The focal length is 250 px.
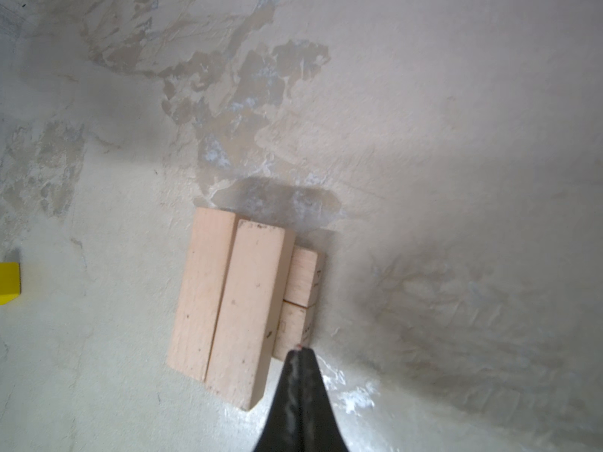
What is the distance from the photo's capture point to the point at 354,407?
12.2 centimetres

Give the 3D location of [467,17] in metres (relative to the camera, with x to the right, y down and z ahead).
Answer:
(0.080, -0.094, 0.122)

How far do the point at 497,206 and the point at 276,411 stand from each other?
113 mm

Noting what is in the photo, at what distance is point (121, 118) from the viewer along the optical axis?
204 mm

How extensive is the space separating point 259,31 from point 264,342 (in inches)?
6.89

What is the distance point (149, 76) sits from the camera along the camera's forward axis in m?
0.20

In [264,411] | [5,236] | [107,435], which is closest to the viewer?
[264,411]

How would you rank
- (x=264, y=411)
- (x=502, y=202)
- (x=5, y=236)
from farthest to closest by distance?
(x=5, y=236) → (x=264, y=411) → (x=502, y=202)

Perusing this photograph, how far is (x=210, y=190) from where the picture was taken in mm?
165

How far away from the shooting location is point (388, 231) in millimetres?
124

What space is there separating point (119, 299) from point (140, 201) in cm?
6.7

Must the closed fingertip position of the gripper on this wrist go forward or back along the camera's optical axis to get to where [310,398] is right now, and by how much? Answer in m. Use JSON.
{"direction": "back", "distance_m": 0.024}

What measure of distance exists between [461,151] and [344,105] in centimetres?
6.2

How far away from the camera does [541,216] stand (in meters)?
0.10

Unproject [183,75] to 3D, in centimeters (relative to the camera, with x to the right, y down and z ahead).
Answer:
(-8.7, -10.3, 18.5)

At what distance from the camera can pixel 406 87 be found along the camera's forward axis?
0.13m

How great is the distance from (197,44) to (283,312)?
0.18 meters

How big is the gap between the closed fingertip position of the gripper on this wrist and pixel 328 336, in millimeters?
37

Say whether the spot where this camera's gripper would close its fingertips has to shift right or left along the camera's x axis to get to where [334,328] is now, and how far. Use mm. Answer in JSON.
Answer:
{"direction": "right", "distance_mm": 18}

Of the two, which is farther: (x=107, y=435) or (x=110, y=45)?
(x=110, y=45)

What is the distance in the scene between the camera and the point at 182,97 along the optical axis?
7.18 inches

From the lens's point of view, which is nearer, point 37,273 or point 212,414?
point 212,414

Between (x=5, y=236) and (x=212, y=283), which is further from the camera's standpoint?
(x=5, y=236)

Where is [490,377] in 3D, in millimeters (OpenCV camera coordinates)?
(77, 57, 105)

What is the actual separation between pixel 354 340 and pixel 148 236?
0.15 meters

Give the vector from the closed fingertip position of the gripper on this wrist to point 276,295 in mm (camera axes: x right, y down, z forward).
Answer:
(-10, -20, 22)

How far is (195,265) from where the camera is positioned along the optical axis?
0.418 ft
